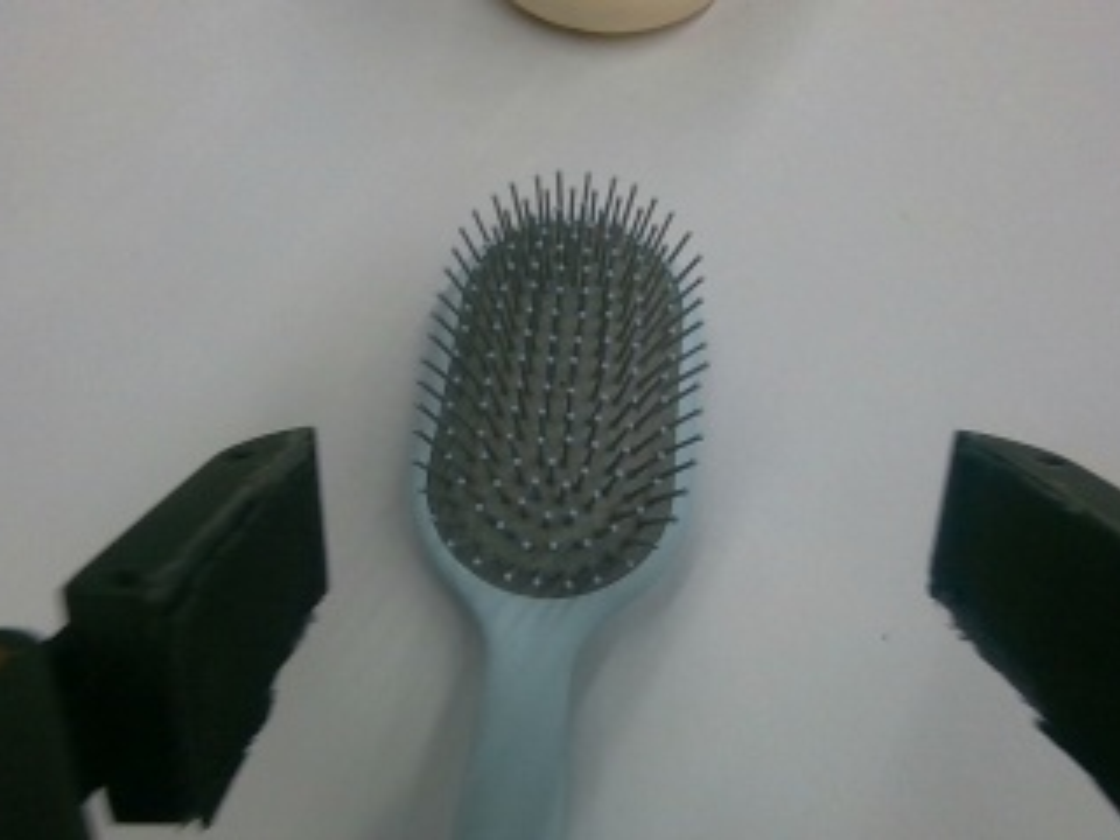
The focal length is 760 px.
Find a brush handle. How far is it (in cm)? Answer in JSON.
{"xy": [516, 796], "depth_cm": 17.6}
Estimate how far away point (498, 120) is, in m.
0.260
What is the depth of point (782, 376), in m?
0.223
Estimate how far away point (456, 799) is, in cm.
17.7
